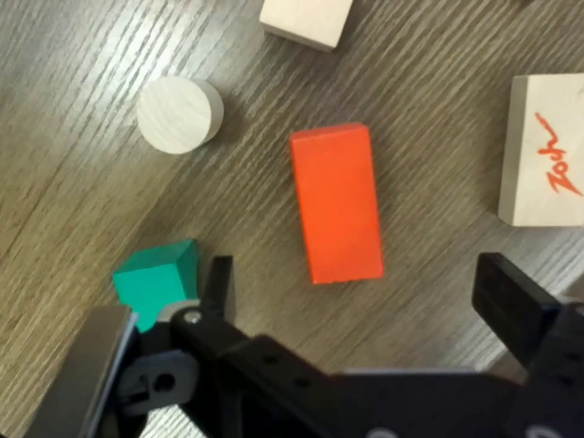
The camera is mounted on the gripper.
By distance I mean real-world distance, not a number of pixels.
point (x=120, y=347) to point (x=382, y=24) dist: 15.7 cm
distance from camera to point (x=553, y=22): 18.2 cm
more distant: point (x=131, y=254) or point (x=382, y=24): Point (x=131, y=254)
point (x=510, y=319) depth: 13.9 cm
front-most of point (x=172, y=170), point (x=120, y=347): Point (x=120, y=347)
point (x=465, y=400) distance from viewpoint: 8.9 cm
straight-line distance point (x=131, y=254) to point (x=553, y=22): 20.9 cm
